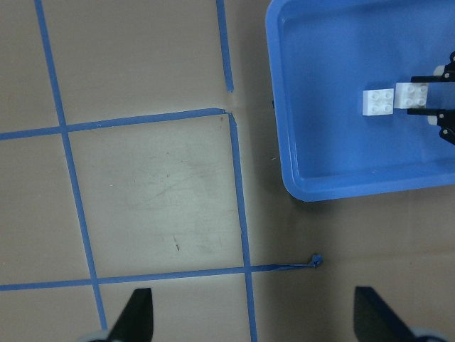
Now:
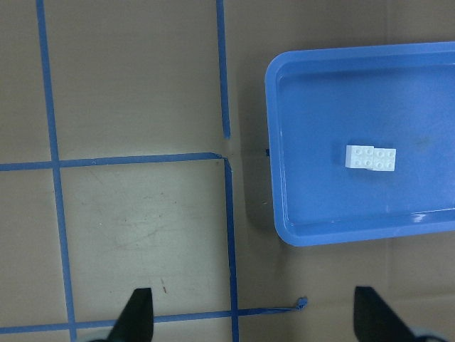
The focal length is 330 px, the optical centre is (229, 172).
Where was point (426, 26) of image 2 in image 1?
out of view
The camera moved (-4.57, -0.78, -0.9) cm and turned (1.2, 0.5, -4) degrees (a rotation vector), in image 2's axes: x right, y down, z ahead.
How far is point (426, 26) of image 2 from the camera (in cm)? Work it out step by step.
Match in image 1: out of view, so can't triangulate
Depth ≈ 47.4 cm
